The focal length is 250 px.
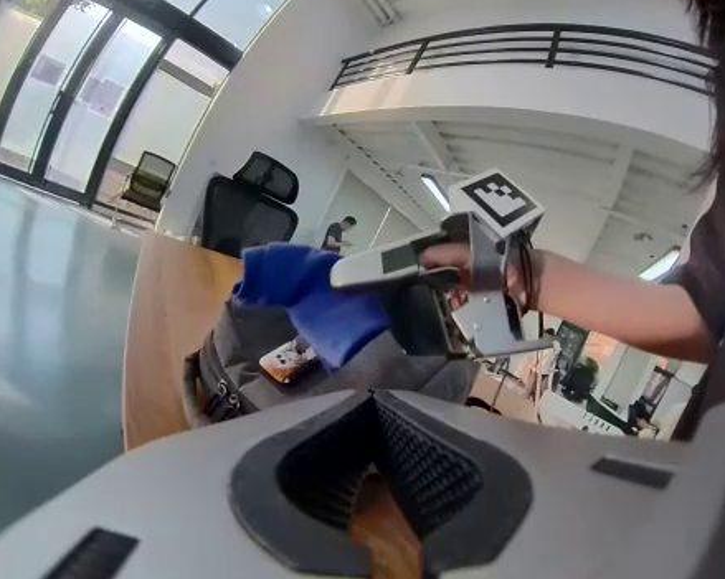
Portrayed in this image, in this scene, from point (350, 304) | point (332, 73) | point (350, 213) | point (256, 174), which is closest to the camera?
point (350, 304)

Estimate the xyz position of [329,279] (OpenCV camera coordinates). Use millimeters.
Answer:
(-29, -8, 217)

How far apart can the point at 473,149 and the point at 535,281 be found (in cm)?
304.9

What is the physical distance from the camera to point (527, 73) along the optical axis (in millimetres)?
1292

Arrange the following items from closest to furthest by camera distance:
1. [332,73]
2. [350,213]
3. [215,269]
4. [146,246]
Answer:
1. [146,246]
2. [215,269]
3. [332,73]
4. [350,213]

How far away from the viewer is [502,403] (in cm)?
62.3

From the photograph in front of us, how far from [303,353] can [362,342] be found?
9.0 cm

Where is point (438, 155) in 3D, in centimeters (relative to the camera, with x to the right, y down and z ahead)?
(90.8, -158.9, 264.4)

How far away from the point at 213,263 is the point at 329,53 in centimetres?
429.3

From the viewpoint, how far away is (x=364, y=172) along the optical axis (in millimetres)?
4357

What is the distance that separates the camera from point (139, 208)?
2.517 m

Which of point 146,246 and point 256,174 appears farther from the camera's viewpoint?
point 256,174

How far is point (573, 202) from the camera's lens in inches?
89.61

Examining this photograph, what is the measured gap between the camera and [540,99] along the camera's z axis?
4.026ft

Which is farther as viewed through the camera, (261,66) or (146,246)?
(261,66)

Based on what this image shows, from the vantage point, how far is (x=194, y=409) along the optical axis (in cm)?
17.5

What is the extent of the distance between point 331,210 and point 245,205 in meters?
3.369

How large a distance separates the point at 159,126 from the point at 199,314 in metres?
3.752

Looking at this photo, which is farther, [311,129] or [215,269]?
[311,129]

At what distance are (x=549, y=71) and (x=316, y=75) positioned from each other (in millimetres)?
3278

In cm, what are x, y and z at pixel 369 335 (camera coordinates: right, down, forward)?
(0.5, 3.7, 19.8)

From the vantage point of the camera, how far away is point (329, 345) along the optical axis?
200mm

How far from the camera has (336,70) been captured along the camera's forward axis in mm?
3130
